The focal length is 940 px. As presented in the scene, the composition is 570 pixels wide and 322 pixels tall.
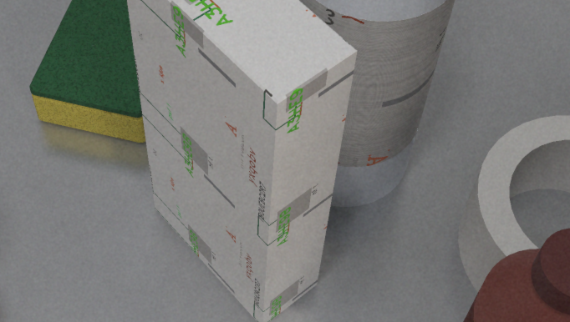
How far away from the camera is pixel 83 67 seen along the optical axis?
517 mm

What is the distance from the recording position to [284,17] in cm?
33.5

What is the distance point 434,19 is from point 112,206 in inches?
8.15

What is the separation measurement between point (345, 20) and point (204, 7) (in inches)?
3.01

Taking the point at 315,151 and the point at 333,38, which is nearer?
the point at 333,38

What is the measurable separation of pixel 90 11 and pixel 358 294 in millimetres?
224

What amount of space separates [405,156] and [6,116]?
8.96 inches

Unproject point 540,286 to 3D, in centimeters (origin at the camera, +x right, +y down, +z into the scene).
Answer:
(9.5, 4.7, 35.0)

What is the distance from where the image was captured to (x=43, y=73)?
1.685ft

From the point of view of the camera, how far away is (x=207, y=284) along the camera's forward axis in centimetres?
48.2

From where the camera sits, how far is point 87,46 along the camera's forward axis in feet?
1.725

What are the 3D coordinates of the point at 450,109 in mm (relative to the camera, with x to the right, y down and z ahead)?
(97, -30, 552)

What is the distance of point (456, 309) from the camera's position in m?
0.481

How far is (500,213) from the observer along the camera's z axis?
45.8cm

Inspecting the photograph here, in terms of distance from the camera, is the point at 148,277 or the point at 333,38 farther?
the point at 148,277

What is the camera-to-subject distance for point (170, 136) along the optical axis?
418mm

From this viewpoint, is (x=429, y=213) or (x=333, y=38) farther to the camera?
(x=429, y=213)
